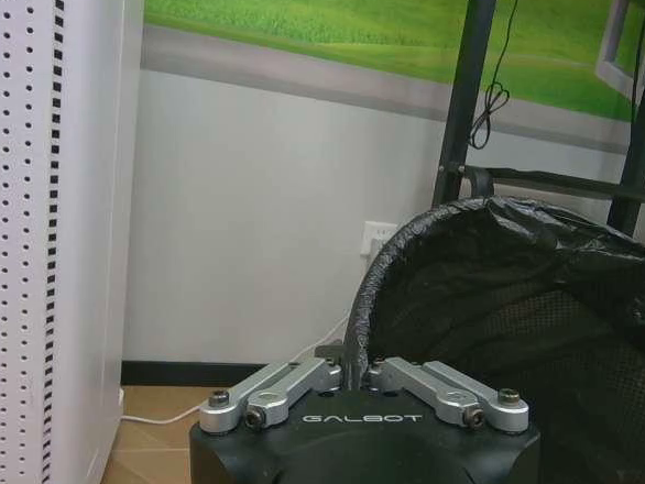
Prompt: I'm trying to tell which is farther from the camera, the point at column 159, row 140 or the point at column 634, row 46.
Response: point at column 634, row 46

